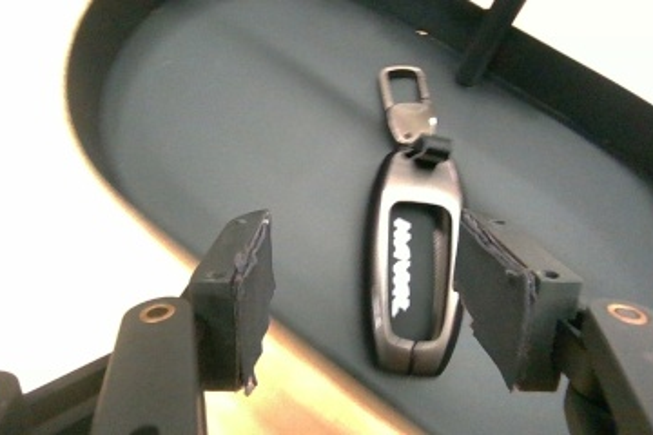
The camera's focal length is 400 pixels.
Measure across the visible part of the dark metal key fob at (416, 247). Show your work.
Physical size ≈ 13.6 cm
Edge pixels: (416, 69), (416, 374)
Size in the image = 374 − 69 = 305 px
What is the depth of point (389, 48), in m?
0.196
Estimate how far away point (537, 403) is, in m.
0.152
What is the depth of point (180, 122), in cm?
18.4
